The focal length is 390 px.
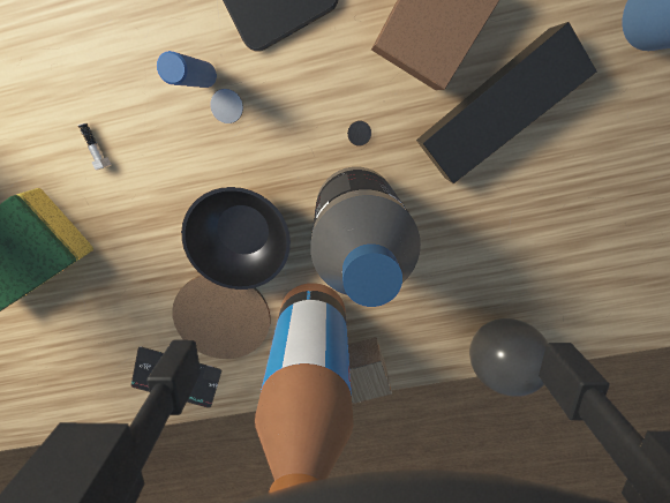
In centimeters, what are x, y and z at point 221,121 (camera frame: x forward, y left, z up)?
(30.0, 8.9, 10.2)

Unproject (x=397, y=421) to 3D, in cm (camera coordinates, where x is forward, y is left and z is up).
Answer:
(164.2, -26.4, -72.2)

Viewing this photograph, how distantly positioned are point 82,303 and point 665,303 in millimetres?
548

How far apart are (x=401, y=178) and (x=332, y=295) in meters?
0.12

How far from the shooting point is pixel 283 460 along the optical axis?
20.2 centimetres

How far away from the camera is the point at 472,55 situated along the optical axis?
0.946ft

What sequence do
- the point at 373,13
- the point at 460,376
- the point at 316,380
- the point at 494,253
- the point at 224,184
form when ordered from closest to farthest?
the point at 316,380 → the point at 373,13 → the point at 224,184 → the point at 494,253 → the point at 460,376

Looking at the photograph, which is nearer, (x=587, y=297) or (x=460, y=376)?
(x=587, y=297)

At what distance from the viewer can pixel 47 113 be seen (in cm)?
29.8

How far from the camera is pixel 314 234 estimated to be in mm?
230

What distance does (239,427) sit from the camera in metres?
1.65

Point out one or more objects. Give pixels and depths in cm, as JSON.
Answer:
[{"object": "block", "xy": [507, 102], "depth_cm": 27.7}, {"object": "cylinder", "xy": [185, 70], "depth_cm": 22.9}, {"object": "bowl", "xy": [235, 238], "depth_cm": 33.4}, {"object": "bottle", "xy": [363, 237], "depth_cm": 20.7}, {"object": "coin", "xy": [359, 133], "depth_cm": 30.5}, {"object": "box", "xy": [437, 24], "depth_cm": 25.6}]

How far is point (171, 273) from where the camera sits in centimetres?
35.0

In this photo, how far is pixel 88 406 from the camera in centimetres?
40.6

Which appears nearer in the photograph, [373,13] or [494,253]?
[373,13]

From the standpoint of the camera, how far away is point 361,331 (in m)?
0.38

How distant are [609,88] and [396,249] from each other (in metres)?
0.23

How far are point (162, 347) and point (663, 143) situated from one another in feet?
1.55
